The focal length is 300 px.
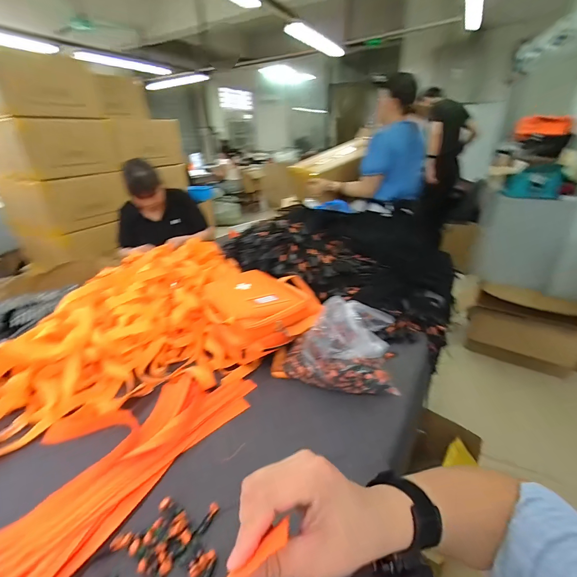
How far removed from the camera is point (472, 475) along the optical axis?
1.175 feet

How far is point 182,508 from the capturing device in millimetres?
466

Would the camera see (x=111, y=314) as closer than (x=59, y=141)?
Yes

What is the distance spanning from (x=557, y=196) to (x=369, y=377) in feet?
4.86

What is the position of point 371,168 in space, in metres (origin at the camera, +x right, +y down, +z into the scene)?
(0.384, -0.555, 1.398)

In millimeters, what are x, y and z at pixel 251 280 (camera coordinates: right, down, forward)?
(-103, -22, 845)

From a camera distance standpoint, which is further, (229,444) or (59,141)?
(59,141)

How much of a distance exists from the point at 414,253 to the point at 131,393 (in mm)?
1244

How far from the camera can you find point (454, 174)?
88.90 inches

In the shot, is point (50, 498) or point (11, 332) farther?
point (11, 332)

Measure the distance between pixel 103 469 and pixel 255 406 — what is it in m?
0.29

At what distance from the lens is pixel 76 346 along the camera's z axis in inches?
27.72

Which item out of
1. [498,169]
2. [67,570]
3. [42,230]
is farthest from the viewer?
[42,230]

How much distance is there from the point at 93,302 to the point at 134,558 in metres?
0.57

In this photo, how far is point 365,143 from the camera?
54.97 inches

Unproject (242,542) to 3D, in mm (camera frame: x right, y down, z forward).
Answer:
(-31, 170, 202)

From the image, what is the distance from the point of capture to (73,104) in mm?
1797

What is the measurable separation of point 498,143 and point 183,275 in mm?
2456

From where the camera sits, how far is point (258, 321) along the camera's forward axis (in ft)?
2.27

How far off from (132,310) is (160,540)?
0.51m

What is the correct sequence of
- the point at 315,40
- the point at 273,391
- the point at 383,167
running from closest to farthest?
the point at 273,391, the point at 383,167, the point at 315,40

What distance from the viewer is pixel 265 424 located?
2.064 feet

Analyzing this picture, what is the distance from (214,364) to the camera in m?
0.74
